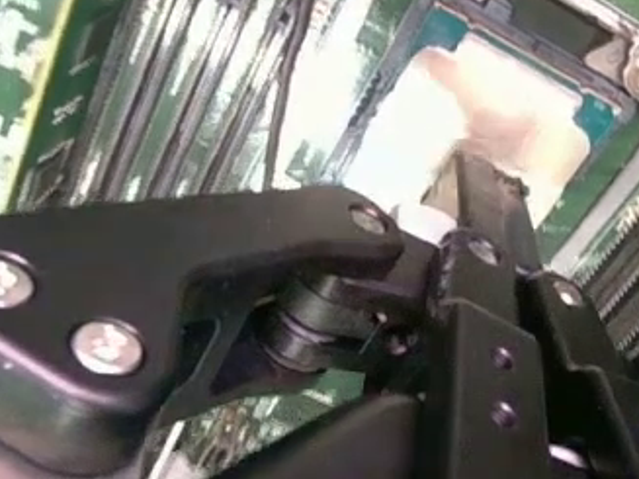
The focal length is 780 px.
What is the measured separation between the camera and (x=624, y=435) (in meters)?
0.086

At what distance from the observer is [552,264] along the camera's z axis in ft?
0.600

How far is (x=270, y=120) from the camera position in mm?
176

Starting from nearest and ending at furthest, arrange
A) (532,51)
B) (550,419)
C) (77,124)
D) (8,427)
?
(8,427) → (550,419) → (532,51) → (77,124)

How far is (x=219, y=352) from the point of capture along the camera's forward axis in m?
0.103

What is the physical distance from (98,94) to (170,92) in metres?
0.015

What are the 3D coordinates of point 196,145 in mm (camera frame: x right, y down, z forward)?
(-27, -21, 182)

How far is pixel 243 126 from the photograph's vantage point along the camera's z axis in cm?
17.7

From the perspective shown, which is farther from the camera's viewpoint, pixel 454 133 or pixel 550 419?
pixel 454 133

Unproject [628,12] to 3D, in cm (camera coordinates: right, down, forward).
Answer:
(6.3, -4.7, 15.2)

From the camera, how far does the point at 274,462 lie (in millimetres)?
72

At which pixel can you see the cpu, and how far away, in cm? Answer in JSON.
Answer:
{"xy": [485, 92], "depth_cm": 15.7}

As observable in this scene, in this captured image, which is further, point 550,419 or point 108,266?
point 550,419

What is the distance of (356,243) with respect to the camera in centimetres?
10.7

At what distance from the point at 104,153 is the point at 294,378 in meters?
0.095

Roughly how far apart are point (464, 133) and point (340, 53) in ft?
0.102

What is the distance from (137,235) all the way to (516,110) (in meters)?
0.097

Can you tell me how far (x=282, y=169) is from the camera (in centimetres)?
18.1
